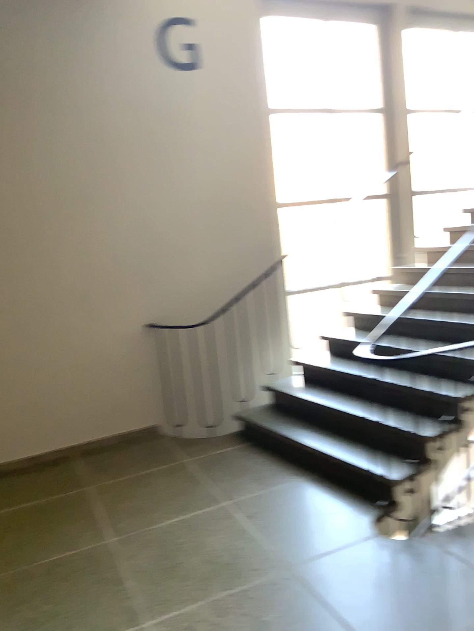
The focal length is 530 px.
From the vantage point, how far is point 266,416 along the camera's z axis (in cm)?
428

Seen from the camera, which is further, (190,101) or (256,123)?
(256,123)

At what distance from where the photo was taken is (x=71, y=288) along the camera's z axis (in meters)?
4.01

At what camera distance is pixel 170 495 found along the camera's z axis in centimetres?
324

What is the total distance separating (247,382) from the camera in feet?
15.4

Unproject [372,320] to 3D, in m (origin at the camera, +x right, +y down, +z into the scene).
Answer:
(1.26, 0.06, 4.91)

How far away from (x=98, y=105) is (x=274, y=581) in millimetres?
3438

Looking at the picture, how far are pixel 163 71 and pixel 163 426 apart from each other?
2.88m

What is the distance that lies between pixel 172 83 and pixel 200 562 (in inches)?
137

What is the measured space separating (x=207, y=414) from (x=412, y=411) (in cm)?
172

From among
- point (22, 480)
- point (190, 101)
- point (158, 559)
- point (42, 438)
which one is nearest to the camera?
point (158, 559)

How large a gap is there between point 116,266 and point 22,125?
47.1 inches

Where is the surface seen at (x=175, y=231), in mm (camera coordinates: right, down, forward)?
(-517, -677, 4332)

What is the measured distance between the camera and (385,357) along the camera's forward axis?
3.92m

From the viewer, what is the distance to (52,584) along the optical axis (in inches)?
97.5

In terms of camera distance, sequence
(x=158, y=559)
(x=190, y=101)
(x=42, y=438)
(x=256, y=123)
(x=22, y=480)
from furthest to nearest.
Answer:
(x=256, y=123) → (x=190, y=101) → (x=42, y=438) → (x=22, y=480) → (x=158, y=559)

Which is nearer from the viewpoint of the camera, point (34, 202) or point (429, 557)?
point (429, 557)

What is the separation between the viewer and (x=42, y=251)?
12.8 ft

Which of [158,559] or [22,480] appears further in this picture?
[22,480]

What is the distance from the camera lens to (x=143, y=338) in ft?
14.1

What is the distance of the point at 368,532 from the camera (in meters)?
2.67

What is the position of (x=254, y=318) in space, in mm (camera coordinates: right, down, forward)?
(146, 39, 4711)

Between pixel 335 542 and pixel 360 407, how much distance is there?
1158 millimetres
